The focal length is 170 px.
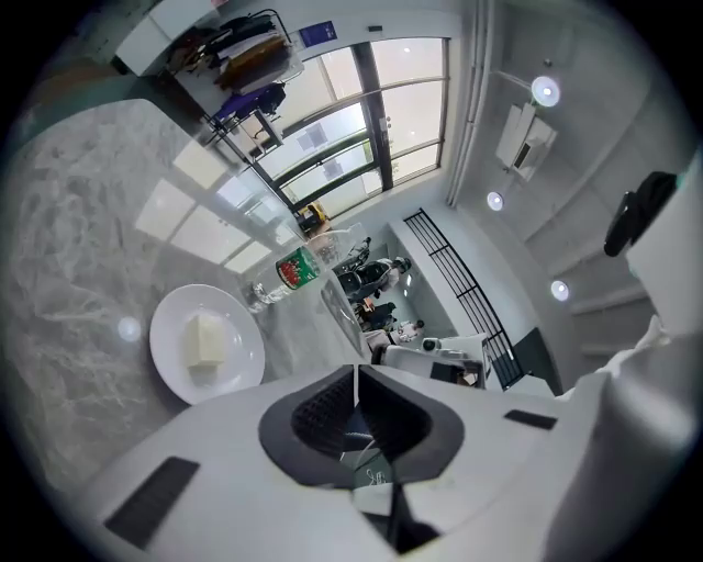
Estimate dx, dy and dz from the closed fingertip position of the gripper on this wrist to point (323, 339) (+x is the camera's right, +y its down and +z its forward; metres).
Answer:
(-0.097, 0.117, 0.365)

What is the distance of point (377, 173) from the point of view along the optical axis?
146.40 inches

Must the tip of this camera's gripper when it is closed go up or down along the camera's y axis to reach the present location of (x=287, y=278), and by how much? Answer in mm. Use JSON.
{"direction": "up", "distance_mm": 61}

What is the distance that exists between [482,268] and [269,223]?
207.00 inches

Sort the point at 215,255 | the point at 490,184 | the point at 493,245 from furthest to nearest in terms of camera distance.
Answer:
the point at 493,245
the point at 490,184
the point at 215,255

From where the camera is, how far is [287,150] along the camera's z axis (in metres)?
2.481

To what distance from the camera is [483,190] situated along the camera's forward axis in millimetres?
3562

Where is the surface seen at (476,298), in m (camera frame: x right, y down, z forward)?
(3.321, 0.421, 3.904)

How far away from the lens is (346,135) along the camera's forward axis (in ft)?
8.686

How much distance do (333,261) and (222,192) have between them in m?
0.340

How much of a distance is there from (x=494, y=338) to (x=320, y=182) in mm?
5872

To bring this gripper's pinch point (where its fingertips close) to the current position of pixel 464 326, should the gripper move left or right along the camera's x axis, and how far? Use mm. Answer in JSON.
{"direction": "right", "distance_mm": 2913}

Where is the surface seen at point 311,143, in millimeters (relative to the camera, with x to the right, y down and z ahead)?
(-794, -2634, 2542)

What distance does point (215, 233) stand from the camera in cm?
25.6

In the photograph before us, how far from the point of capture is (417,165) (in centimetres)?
388.8

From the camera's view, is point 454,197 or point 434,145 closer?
point 434,145

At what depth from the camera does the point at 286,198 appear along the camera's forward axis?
3.328 meters

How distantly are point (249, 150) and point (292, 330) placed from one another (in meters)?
3.299

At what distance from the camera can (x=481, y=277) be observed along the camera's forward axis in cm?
394.8

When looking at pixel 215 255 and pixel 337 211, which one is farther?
pixel 337 211

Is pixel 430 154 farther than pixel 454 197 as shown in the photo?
No

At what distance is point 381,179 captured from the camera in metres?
3.881

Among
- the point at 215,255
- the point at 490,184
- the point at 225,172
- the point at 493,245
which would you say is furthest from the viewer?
the point at 493,245

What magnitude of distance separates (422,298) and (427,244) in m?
1.701

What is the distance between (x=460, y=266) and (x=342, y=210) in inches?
146.25

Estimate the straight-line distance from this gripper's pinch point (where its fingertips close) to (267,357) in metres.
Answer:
0.216

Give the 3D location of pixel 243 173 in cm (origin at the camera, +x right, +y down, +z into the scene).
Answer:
(-170.1, -168.2, 201.9)
